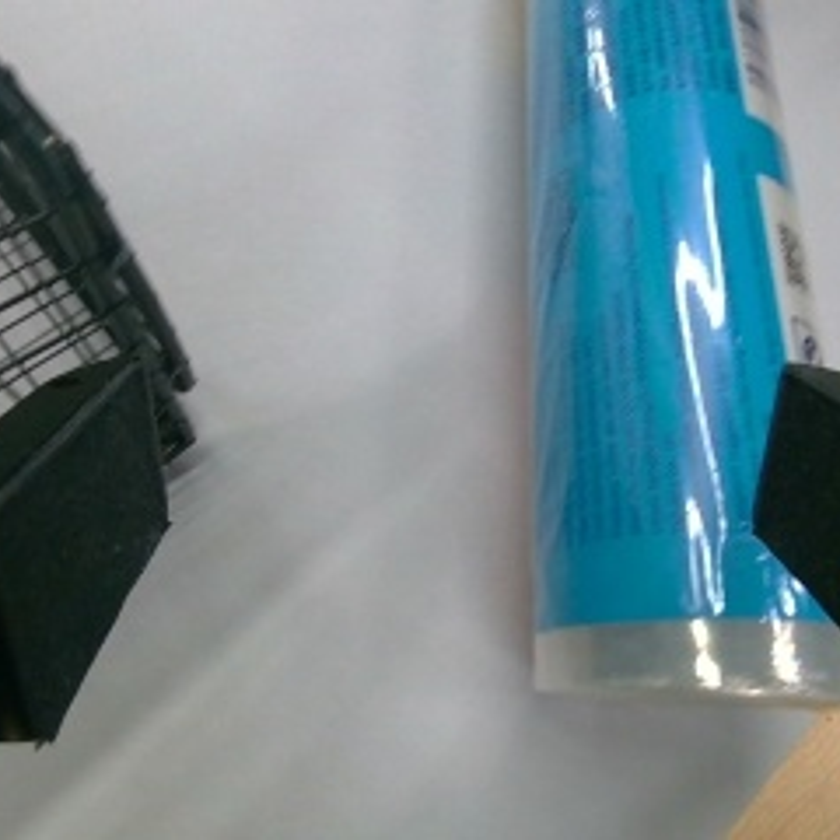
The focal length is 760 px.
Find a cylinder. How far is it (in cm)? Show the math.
Position in the image: (673, 320)
Edge pixels: (538, 355), (822, 351)
Size in the image = sqrt((822 - 538)^2 + (355 - 351)^2) = 284 px
Real size: about 5.4 cm
Depth = focal length * real size / size in the image = 760 * 5.4 / 284 = 14.5 cm
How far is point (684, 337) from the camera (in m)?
0.142
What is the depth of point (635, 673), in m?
0.129
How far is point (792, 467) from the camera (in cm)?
9.1
